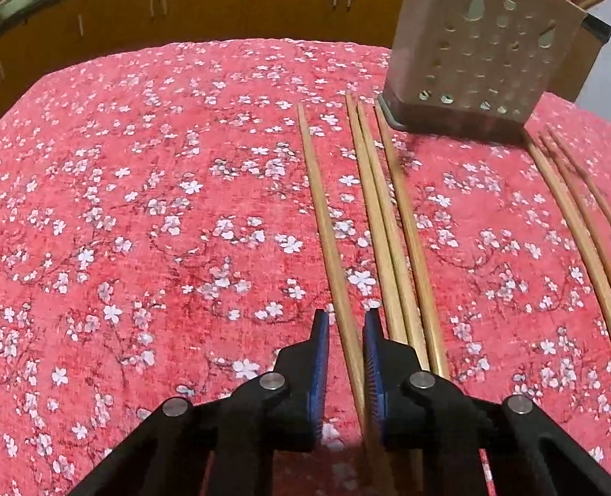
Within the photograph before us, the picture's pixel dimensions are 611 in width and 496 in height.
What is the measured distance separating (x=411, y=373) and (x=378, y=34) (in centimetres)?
142.6

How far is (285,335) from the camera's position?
12.7 cm

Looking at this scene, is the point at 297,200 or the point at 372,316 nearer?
the point at 372,316

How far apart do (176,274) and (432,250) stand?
128 mm

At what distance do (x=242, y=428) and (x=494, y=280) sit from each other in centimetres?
14.2

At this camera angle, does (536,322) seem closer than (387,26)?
Yes

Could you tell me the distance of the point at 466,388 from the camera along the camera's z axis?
11.3 cm

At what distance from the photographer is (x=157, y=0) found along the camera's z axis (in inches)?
35.05

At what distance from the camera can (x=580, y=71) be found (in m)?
1.105

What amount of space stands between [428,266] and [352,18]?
1316mm

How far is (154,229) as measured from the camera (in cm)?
15.5

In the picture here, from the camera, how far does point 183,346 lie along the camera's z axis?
0.397 ft

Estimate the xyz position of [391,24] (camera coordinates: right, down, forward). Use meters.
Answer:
(0.330, -0.948, 1.070)

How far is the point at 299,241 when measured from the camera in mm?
155

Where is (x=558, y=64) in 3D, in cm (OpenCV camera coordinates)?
(19.0, -14.4, 15.7)

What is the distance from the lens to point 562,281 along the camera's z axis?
14.6 centimetres

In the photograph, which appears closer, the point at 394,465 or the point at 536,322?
the point at 394,465

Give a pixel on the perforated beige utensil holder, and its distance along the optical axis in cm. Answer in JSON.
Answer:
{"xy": [483, 54], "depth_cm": 16.3}
